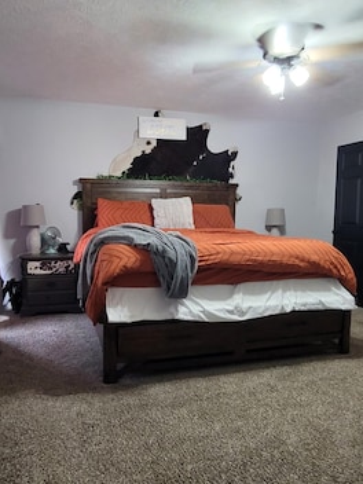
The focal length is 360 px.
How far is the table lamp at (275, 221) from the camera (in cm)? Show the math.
Edges: (278, 207), (278, 235)
True span ~ 36.9 cm
Apparent span = 235 - 207 = 28 px
Distance = focal length * true span / apparent span = 360 * 36.9 / 28 = 474.4 cm
